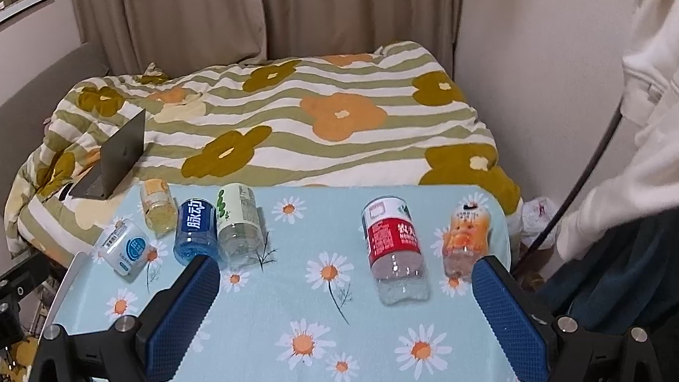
the plastic bottle at pixel 395,254 span across (cm) = 6
the plastic bottle at pixel 395,254 range from camera (cm) = 33
